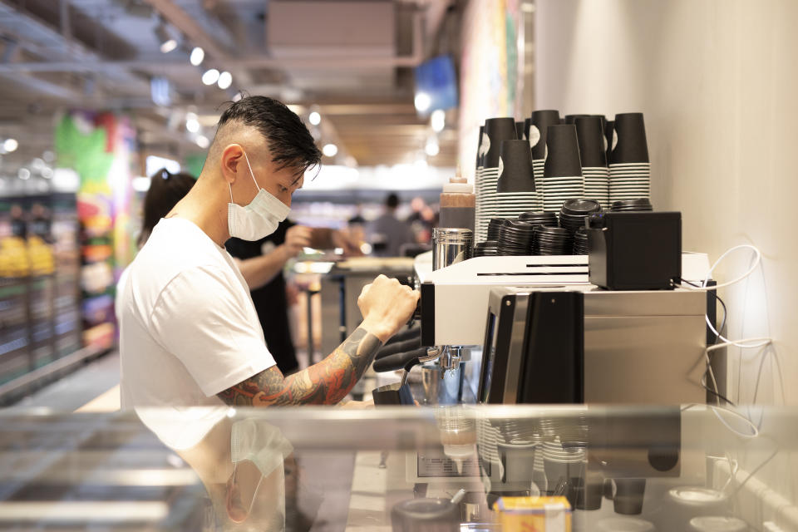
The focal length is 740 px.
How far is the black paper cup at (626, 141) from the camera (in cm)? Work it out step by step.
Endpoints: (629, 112), (629, 163)
Actual size ≈ 14.3 cm
Size in the image = 163 − 112 = 51 px
Depth = focal length × actual size ÷ size in the image = 740 × 14.3 ÷ 51 = 207.5 cm
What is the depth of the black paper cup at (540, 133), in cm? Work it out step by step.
Endpoints: (545, 109), (539, 159)
Actual size ≈ 15.0 cm
Size in the image = √((545 − 539)² + (159 − 109)²) = 50 px
Depth = focal length × actual size ÷ size in the image = 740 × 15.0 ÷ 50 = 222.0 cm
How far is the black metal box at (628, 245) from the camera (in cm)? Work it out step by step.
Endpoints: (589, 250), (682, 250)
Actual size ≈ 18.2 cm
Size in the image = 682 − 589 = 93 px
Depth = focal length × actual size ÷ size in the image = 740 × 18.2 ÷ 93 = 144.8 cm
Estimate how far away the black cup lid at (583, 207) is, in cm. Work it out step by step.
Endpoints: (561, 207), (601, 207)
Actual size ≈ 9.3 cm
Size in the image = 601 − 561 = 40 px
Depth = focal length × actual size ÷ size in the image = 740 × 9.3 ÷ 40 = 172.1 cm
